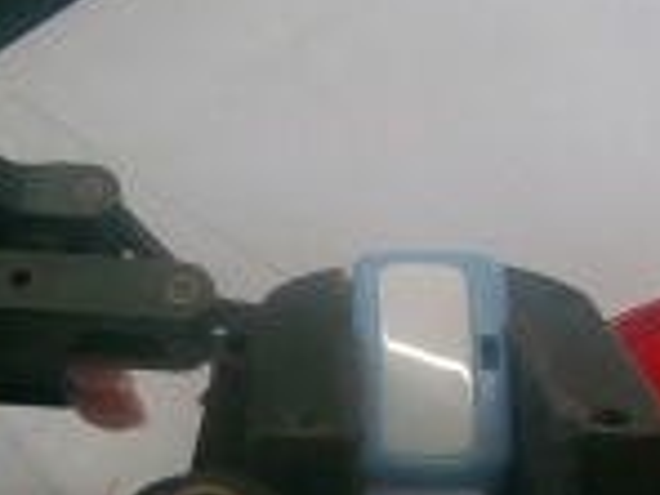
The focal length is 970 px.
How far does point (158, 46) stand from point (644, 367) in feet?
0.936

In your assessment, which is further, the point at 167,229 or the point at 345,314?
the point at 167,229

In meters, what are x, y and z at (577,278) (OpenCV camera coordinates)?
(0.066, 0.009, 0.259)

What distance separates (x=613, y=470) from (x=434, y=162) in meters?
0.246

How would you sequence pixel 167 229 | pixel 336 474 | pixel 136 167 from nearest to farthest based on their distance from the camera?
pixel 336 474, pixel 167 229, pixel 136 167

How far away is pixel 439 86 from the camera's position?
1.132ft

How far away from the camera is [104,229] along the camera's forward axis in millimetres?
150

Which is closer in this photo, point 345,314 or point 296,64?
point 345,314

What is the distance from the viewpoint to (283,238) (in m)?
0.311

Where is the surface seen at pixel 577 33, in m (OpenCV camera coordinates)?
(0.086, -0.074, 0.342)

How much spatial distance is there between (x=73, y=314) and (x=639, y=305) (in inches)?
6.19

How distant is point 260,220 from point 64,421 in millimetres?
90

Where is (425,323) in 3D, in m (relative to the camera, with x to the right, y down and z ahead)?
(0.009, 0.007, 0.091)

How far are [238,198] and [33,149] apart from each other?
11.5 cm

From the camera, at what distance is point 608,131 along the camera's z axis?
298mm

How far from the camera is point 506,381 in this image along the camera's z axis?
0.088m

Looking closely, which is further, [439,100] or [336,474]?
[439,100]

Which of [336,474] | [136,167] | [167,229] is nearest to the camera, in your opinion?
[336,474]

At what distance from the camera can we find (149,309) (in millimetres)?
141

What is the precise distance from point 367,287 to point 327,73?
289 millimetres

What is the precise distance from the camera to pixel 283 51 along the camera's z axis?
0.396 meters

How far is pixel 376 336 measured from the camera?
0.090 metres

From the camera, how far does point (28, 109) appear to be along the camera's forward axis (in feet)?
1.405
